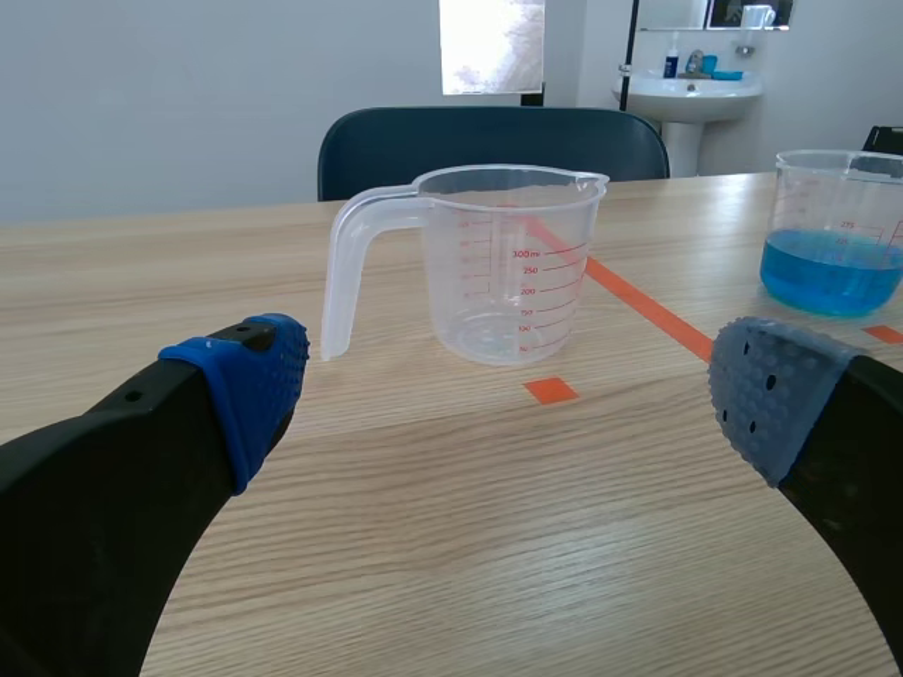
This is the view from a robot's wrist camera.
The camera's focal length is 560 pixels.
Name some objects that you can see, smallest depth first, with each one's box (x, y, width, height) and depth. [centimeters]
- clear plastic measuring cup: [322, 165, 286, 200]; 24.7 cm
- clear plastic measuring cup: [760, 151, 143, 165]; 32.4 cm
- dark blue chair: [319, 107, 351, 93]; 66.6 cm
- white pedestal sink: [628, 71, 135, 107]; 227.5 cm
- blue cup: [701, 55, 17, 20]; 233.0 cm
- metal faucet: [686, 49, 19, 24]; 233.5 cm

